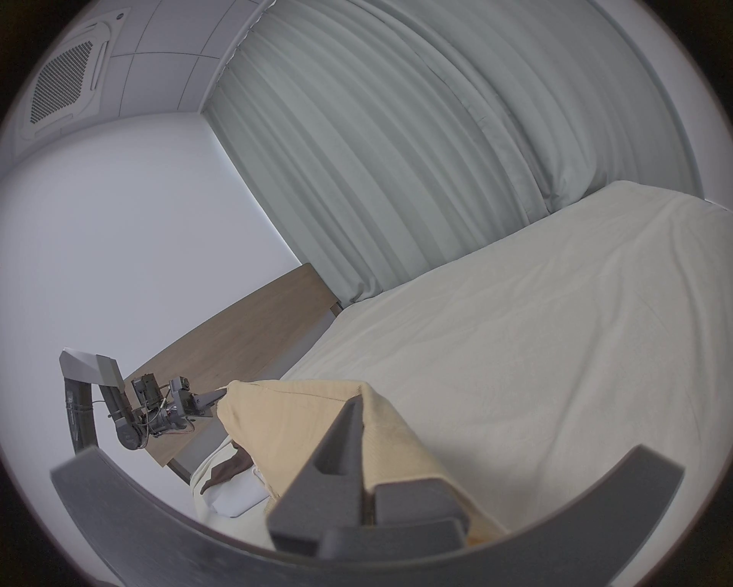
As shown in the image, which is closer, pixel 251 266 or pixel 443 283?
pixel 443 283

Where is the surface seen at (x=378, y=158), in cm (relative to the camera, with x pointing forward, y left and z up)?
(97.0, -6.9, 75.1)

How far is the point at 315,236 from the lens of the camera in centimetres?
136.6

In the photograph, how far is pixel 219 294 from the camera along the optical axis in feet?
3.356

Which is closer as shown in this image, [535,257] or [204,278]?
[535,257]

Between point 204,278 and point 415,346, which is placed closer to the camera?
point 415,346

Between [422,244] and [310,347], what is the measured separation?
0.959 meters

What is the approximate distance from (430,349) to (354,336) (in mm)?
475

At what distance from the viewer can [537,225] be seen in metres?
0.704

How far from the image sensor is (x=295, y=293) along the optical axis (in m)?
1.325

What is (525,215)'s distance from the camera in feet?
2.577

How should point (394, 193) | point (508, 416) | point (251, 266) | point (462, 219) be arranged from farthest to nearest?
point (251, 266) → point (394, 193) → point (462, 219) → point (508, 416)

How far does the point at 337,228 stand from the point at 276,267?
21.15 inches

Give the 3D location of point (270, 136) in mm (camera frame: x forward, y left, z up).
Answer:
(1115, 689, 1144)

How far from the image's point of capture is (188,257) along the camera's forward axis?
0.942m

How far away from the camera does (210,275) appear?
101.5 cm

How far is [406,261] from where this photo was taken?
120.7cm

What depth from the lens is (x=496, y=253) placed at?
2.506 ft

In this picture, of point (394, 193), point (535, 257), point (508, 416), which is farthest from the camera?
point (394, 193)

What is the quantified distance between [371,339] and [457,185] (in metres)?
0.872

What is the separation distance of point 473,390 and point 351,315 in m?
1.006

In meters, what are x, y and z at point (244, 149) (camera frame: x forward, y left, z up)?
(1.218, 0.975, 1.158)

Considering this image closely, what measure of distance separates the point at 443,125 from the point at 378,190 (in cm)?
50.3
